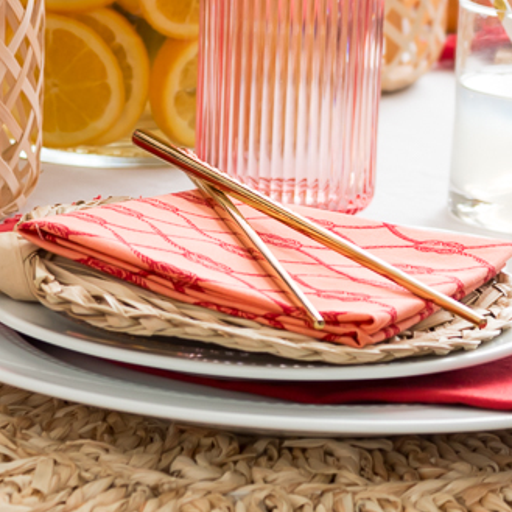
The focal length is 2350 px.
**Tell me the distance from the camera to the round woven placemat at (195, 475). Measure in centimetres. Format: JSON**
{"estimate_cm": 86.7}

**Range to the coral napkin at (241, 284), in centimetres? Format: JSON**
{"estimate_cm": 91.0}

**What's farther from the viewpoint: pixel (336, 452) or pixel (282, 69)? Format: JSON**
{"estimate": "pixel (282, 69)"}

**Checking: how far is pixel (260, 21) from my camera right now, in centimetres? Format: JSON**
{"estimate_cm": 118.6}

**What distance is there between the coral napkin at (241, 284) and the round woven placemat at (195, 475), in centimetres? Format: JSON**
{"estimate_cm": 8.1}

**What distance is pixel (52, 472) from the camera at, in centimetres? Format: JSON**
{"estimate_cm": 86.5}

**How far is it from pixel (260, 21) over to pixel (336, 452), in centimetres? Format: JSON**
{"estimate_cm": 33.9}

